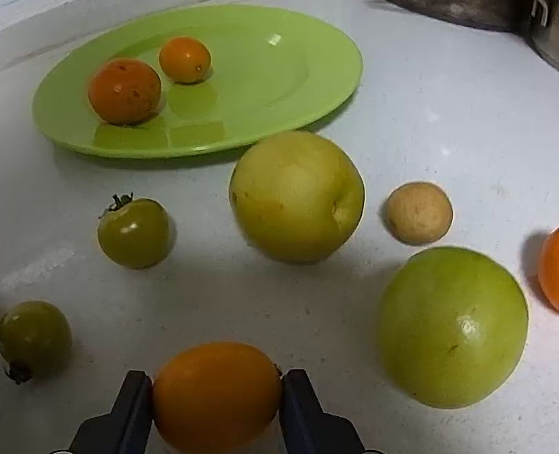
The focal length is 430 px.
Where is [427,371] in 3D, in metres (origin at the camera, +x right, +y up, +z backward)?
(0.042, -0.039, -0.109)

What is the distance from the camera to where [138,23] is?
326 millimetres

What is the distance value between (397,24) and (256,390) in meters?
0.376

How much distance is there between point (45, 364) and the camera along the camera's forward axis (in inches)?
4.93

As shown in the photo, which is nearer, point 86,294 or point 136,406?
point 136,406

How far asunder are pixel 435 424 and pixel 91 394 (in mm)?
122

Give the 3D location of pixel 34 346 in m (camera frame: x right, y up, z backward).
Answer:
(-0.083, -0.040, -0.123)

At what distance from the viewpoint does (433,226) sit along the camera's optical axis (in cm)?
16.6

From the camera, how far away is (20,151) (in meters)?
0.237

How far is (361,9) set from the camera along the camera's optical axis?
0.393 m

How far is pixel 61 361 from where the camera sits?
0.133 meters

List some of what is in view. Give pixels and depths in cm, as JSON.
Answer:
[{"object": "orange fruit", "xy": [215, 398], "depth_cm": 10.2}]

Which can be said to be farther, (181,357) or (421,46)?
(421,46)

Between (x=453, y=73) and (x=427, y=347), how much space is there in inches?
10.33

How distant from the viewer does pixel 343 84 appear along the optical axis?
0.785 feet

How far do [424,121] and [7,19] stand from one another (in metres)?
0.388

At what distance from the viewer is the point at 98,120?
23.2 centimetres

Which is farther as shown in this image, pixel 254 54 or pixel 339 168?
pixel 254 54
